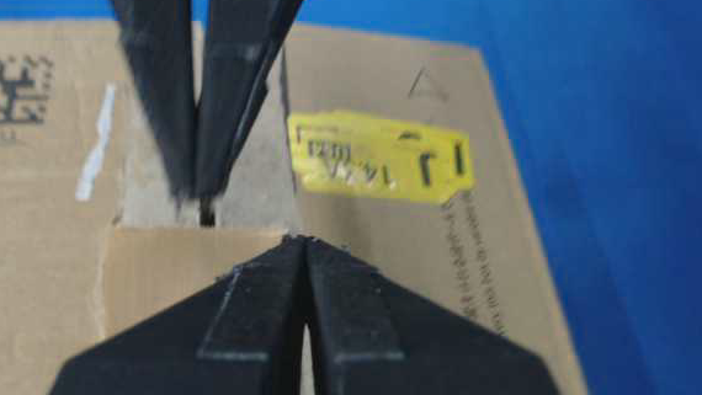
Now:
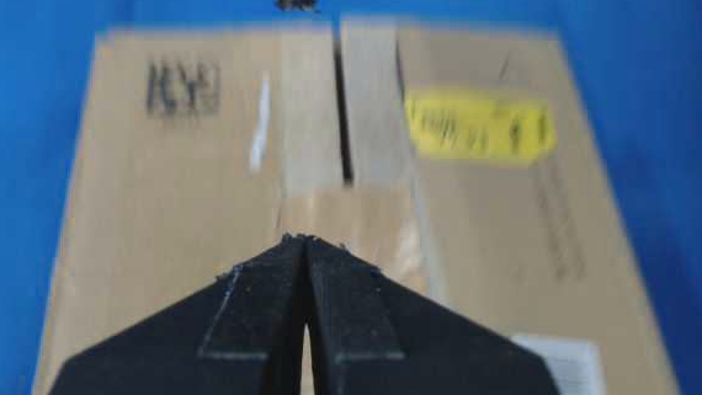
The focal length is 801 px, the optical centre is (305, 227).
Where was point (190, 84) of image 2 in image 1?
[9, 83]
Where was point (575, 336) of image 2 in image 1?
out of view
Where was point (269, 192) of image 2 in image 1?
[98, 234]
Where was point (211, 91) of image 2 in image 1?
[36, 93]
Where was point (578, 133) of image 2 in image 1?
[502, 164]
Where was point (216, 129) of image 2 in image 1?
[36, 146]
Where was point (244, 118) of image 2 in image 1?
[76, 132]
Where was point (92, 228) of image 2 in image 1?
out of view
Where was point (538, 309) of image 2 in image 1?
out of view
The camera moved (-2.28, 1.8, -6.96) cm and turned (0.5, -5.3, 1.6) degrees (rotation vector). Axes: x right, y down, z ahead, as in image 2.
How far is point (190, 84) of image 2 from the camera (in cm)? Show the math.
In image 1: (9, 83)
Lens distortion: small
Without the rotation = (9, 83) rotated by (-0.5, 5.3, -1.6) degrees = (87, 101)
Shift in x = 87 − 190 = -103 px
Pixels from centre = 87 − 305 = -218 px
Depth = (focal length × move right − pixels from centre × move ahead) / shift = (801 × (-2.28) − (-218) × (-6.96)) / (-103) = (-1826.28 − 1517.28) / (-103) = -3343.56 / (-103) = 32.5 cm
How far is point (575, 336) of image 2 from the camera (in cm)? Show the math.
In image 1: out of view, so can't triangulate
Depth by eye ≈ 27.6 cm
